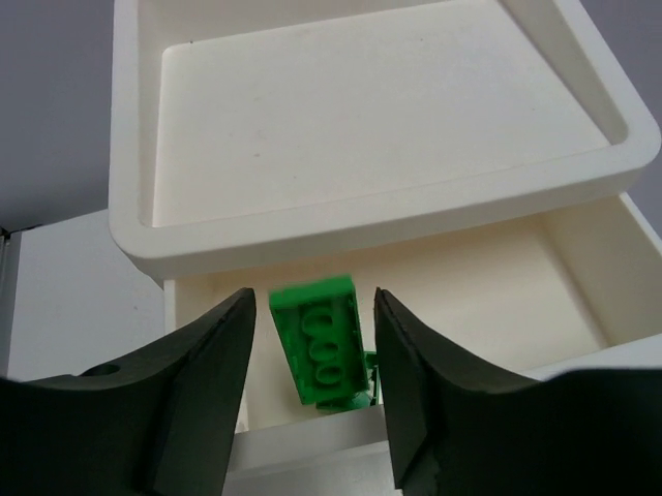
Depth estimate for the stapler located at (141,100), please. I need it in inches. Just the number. not in view
